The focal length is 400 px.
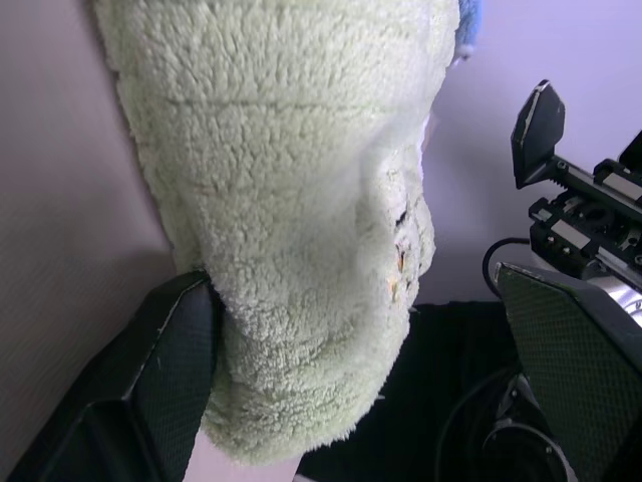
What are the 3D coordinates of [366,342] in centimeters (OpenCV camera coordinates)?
(1.2, 2.6, 10.1)

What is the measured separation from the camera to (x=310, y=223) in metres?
0.08

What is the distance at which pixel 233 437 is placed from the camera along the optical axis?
92 millimetres

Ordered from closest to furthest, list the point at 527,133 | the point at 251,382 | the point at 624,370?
the point at 624,370, the point at 251,382, the point at 527,133

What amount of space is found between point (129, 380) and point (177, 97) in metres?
0.05

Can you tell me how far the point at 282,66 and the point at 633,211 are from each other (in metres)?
0.20

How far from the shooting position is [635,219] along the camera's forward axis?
18.5 centimetres

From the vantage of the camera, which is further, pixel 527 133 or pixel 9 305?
pixel 527 133

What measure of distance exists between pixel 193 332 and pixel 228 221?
0.02 meters

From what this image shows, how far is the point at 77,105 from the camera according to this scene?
71 millimetres

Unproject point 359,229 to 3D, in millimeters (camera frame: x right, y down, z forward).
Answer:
(9, -3, 94)

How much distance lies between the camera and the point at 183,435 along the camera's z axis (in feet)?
0.23

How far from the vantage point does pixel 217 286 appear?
7.8 centimetres

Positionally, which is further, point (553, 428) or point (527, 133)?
point (527, 133)

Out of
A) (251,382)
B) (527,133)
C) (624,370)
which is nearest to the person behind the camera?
(624,370)

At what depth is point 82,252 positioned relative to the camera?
0.08 m

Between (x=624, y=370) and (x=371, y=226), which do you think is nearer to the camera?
(x=624, y=370)

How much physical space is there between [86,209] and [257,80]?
4.1 centimetres

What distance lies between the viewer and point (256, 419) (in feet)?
0.30

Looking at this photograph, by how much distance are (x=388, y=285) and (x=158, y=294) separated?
0.201 ft

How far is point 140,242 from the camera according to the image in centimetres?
8.7

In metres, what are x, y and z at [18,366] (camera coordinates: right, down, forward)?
(-0.053, 0.022, 0.068)
